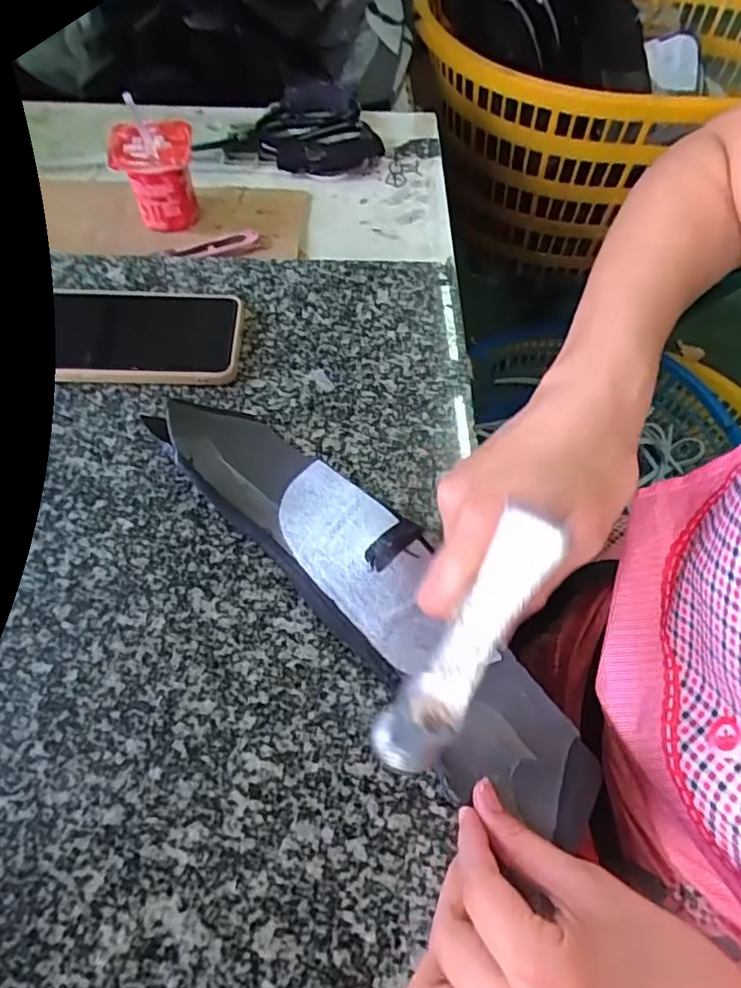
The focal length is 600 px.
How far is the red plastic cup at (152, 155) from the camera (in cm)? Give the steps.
Opposite edges: (137, 105), (148, 228)
Actual size ≈ 10.2 cm
Apparent size = √((148 − 137)² + (228 − 105)²) = 123 px
Distance = focal length × actual size / apparent size = 600 × 10.2 / 123 = 49.8 cm
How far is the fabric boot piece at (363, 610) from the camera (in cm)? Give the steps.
Opposite edges: (214, 409), (582, 855)
Actual size ≈ 32.0 cm
Apparent size = √((582 − 214)² + (855 − 409)²) = 578 px
Distance = focal length × actual size / apparent size = 600 × 32.0 / 578 = 33.2 cm
